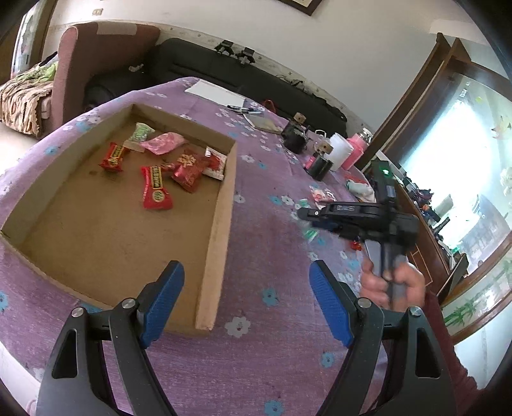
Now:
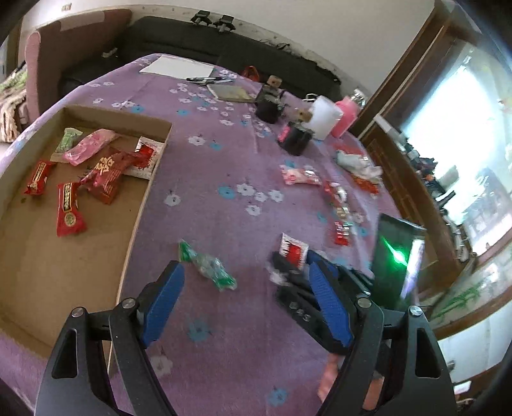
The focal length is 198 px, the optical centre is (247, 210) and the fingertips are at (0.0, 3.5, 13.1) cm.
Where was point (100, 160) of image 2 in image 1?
[182, 156]
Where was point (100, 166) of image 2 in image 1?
[183, 160]
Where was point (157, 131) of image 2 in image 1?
[221, 145]
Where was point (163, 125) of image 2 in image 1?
[227, 140]
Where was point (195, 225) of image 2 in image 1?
[259, 220]
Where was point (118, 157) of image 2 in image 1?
[198, 157]
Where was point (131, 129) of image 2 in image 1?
[197, 137]
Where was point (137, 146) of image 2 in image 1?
[206, 152]
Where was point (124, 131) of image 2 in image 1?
[189, 138]
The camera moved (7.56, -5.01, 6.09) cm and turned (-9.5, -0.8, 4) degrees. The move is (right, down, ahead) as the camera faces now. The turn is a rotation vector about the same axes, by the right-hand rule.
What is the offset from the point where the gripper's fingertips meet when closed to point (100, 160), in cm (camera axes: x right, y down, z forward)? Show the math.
Same point in image 1: (182, 156)
Lens distortion: too large to triangulate
Depth by eye ≈ 17.2 cm
Right of the camera ≈ -16.5 cm
Down from the camera ≈ -5.6 cm
From the fingertips = (right, down, depth) − fingertips = (-16.5, -5.6, 17.2) − (0.0, 3.5, 13.1) = (-16.5, -9.1, 4.1) cm
Between the fingers? no
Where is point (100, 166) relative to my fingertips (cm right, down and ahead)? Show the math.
Same point in image 1: (183, 160)
Lens distortion: too large to triangulate
Depth by eye ≈ 16.9 cm
Right of the camera ≈ -16.1 cm
Down from the camera ≈ -4.9 cm
From the fingertips = (right, down, depth) − fingertips = (-16.1, -4.9, 16.9) − (0.0, 3.5, 13.1) = (-16.1, -8.4, 3.8) cm
Between the fingers? no
